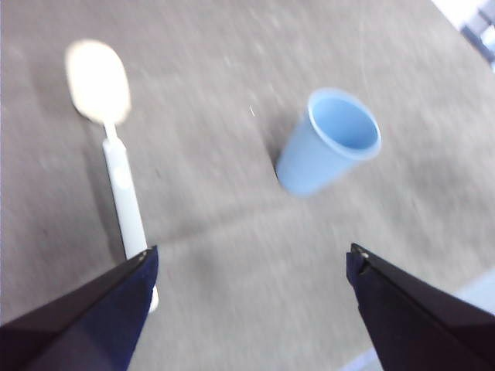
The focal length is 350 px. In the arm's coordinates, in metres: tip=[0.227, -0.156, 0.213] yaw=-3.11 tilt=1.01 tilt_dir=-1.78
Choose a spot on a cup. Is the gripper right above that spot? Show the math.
Cup: at (329, 141)
Spot straight below the gripper: (167, 353)
Offset right in the picture ≈ 0.106 m
Offset up in the picture ≈ 0.165 m
Picture right, in the arm's axes = (cos(yaw), sin(yaw)) = (cos(-3.11), sin(-3.11)) = (-1.000, -0.032)
Picture up, in the arm's axes = (-sin(yaw), cos(yaw)) = (0.032, -1.000)
Move = offset right · picture right + offset up · picture up = 0.106 · (-1.000, -0.032) + 0.165 · (0.032, -1.000) = (-0.101, -0.168) m
Goal = tip + move = (0.227, -0.156) + (-0.101, -0.168) = (0.126, -0.324) m
Distance to move = √((-0.101)² + (-0.168)²) = 0.196 m
Lined up (within 0.02 m)? 0.196 ≥ 0.02, so no
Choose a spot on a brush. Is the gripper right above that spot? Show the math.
Brush: at (111, 138)
Spot straight below the gripper: (167, 353)
Offset right in the picture ≈ -0.085 m
Offset up in the picture ≈ 0.188 m
Picture right, in the arm's axes = (cos(yaw), sin(yaw)) = (cos(-3.11), sin(-3.11)) = (-1.000, -0.032)
Picture up, in the arm's axes = (-sin(yaw), cos(yaw)) = (0.032, -1.000)
Move = offset right · picture right + offset up · picture up = -0.085 · (-1.000, -0.032) + 0.188 · (0.032, -1.000) = (0.091, -0.185) m
Goal = tip + move = (0.227, -0.156) + (0.091, -0.185) = (0.318, -0.341) m
Distance to move = √(0.091² + (-0.185)²) = 0.206 m
Lined up (within 0.02 m)? 0.206 ≥ 0.02, so no
